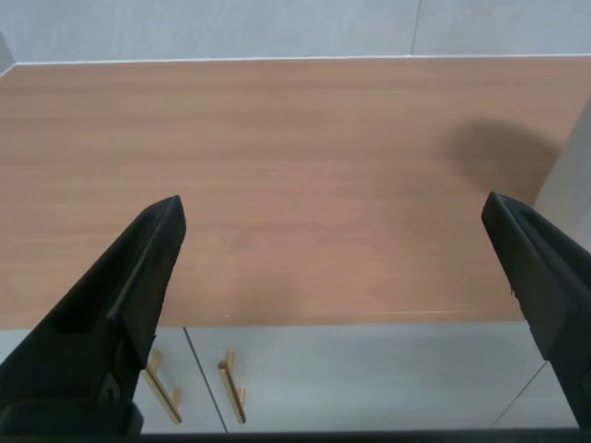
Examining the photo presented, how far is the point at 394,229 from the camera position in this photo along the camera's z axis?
443 millimetres

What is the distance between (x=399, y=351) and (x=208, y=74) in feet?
1.98

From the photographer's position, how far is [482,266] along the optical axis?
39.9cm

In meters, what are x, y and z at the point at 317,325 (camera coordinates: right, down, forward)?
(0.020, 0.092, 0.356)

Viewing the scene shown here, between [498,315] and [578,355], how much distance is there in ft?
1.01

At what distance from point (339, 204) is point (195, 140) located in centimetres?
24.6

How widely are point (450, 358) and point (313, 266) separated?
0.641 feet

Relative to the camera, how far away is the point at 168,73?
770 mm

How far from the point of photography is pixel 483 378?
495 millimetres

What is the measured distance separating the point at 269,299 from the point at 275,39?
23.40 inches

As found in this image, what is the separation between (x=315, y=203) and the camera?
477mm

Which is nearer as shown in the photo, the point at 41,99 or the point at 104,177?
the point at 104,177

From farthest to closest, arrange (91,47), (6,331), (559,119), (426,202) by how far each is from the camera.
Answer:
(91,47)
(559,119)
(426,202)
(6,331)

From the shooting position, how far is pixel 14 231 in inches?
17.85

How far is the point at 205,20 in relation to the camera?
76.0 centimetres

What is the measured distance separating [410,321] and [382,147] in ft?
0.94

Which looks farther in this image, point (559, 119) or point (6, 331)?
point (559, 119)

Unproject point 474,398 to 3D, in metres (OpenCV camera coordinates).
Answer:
(0.251, 0.247, 0.547)

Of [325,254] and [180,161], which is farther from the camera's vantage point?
[180,161]

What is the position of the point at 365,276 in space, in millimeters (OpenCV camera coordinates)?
(69, 53, 394)

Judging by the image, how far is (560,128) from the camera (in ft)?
1.98

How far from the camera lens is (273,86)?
0.72 m

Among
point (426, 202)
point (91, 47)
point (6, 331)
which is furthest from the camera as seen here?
point (91, 47)
